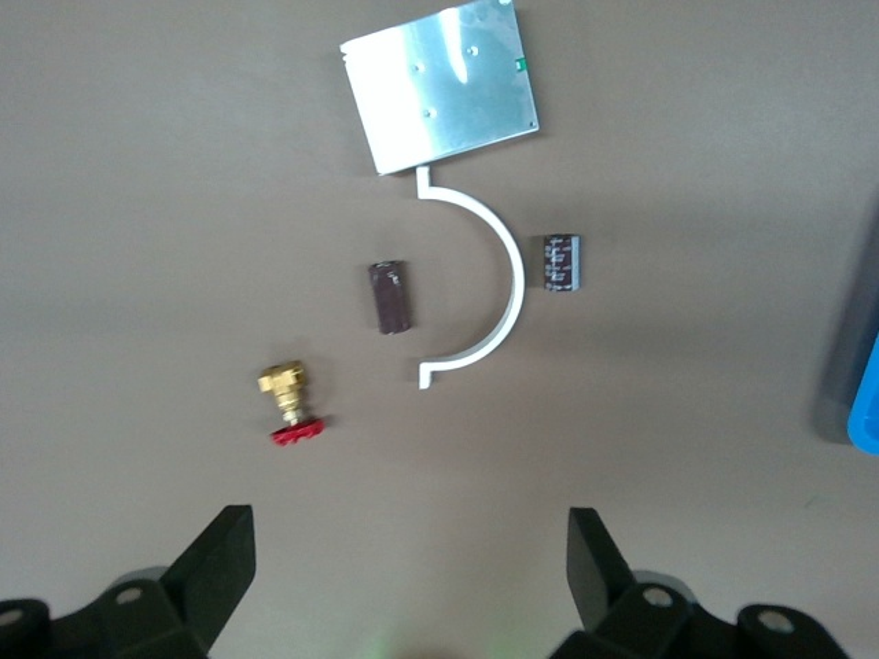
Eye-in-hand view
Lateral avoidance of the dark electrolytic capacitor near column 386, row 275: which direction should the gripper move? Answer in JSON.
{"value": "right"}
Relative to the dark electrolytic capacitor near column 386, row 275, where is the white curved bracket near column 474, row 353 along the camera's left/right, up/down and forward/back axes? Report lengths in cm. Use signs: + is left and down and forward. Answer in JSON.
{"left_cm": -8, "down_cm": 7, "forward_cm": 2}
